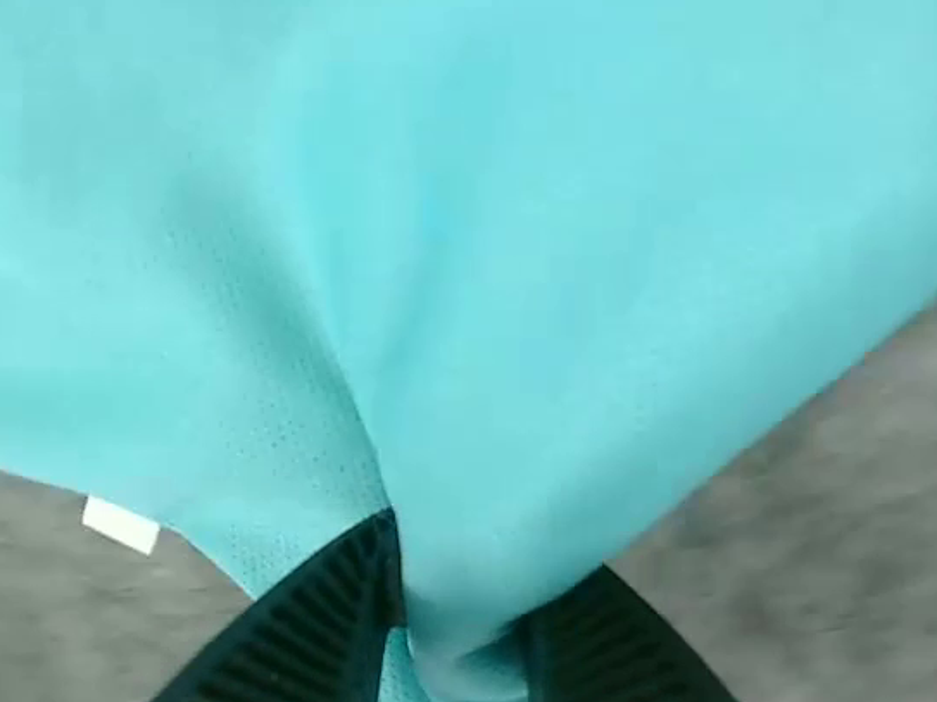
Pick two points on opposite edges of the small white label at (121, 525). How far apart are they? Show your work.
Real size ≈ 1.8 cm
Edges: (83, 508), (156, 541)
Apparent size = √((156 − 83)² + (541 − 508)²) = 80 px
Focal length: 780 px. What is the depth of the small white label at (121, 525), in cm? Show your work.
Depth = focal length × real size ÷ apparent size = 780 × 1.8 ÷ 80 = 17.6 cm
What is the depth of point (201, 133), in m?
0.127
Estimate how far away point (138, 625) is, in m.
0.191
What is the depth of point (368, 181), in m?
0.126
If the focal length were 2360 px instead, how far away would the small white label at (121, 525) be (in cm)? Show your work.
Depth = focal length × real size ÷ apparent size = 2360 × 1.8 ÷ 80 = 53.1 cm
